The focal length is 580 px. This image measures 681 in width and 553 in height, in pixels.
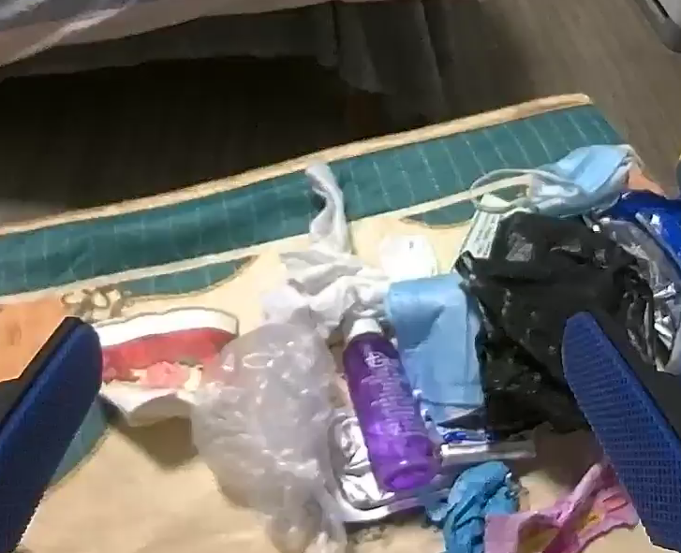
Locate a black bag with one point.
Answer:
(532, 290)

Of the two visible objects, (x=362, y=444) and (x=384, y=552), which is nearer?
(x=384, y=552)

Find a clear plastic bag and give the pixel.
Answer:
(260,412)

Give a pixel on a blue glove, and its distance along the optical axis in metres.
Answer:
(471, 543), 0.254 metres

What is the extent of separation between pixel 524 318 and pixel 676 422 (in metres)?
0.210

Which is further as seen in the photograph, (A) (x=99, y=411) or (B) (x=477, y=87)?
(B) (x=477, y=87)

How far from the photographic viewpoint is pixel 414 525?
289 millimetres

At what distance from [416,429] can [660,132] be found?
2.298 feet

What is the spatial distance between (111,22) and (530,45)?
66.3cm

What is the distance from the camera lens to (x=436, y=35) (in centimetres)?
62.7

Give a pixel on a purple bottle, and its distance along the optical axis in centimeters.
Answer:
(382, 402), 29.1 centimeters

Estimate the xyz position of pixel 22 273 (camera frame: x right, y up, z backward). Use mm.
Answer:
(-221, -7, -362)

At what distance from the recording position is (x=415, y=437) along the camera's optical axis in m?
0.281

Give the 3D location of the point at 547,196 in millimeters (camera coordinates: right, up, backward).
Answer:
(140, 51, -370)

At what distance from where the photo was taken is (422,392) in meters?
0.304

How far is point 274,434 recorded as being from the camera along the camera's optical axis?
26.9cm

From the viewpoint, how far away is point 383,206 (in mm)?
398

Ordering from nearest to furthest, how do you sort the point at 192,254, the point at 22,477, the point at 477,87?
the point at 22,477
the point at 192,254
the point at 477,87

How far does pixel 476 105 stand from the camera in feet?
2.558

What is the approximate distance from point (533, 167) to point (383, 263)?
141mm

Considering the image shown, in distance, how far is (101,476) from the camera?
11.75 inches

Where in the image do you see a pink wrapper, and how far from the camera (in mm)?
(541,538), 250 mm
